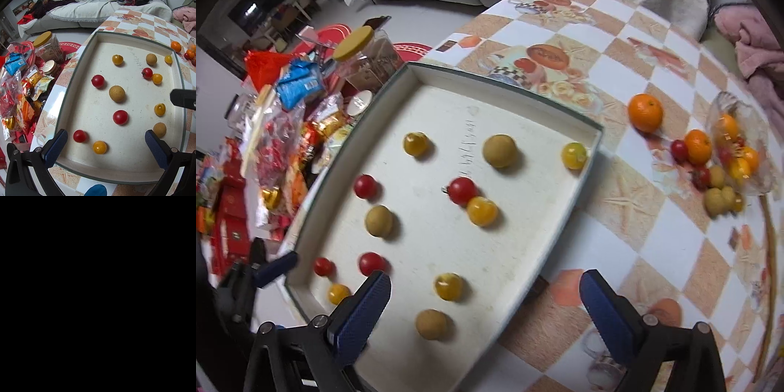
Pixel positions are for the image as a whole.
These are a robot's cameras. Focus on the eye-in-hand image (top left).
Please report the distance between the lens and the white tray at 80,63.
The camera is 0.16 m from the white tray at 80,63.
